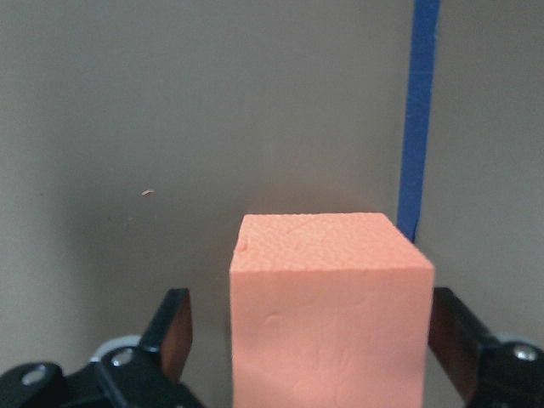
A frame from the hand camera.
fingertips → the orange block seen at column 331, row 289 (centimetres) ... 4.7
